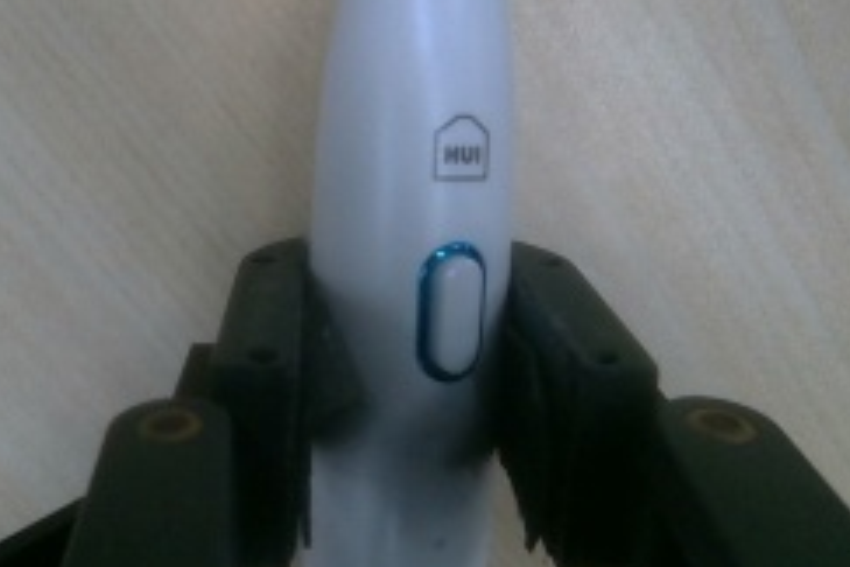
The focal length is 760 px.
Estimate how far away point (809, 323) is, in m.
0.116
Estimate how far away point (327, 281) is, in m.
0.089
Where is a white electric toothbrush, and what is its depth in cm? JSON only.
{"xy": [407, 239], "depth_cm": 8.3}
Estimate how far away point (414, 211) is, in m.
0.082
